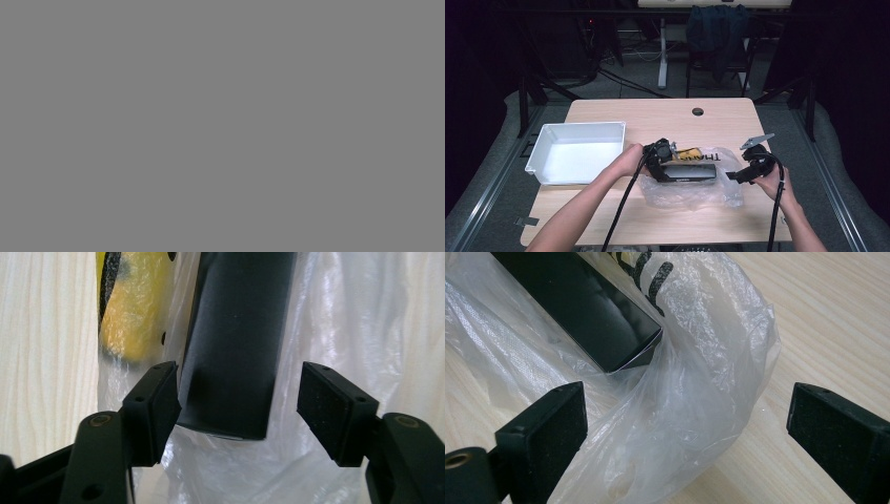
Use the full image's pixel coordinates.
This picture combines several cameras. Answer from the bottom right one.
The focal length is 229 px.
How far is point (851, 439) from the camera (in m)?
0.07
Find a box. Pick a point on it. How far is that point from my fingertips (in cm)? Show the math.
Where the fingertips would meet: pixel (685, 391), depth ≈ 11.2 cm
Box: pixel (575, 304), depth ≈ 17.7 cm
Ahead = object depth − fingertip depth = 17.7 − 11.2 = 6.5 cm
Right of the fingertips ≈ -8.0 cm
Down from the fingertips ≈ -6.4 cm
Total distance = √(ahead² + right² + down²) = √(6.5² + (-8.0)² + (-6.4)²) = 12.1 cm
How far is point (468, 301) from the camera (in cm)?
23.6
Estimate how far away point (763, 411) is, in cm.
18.9
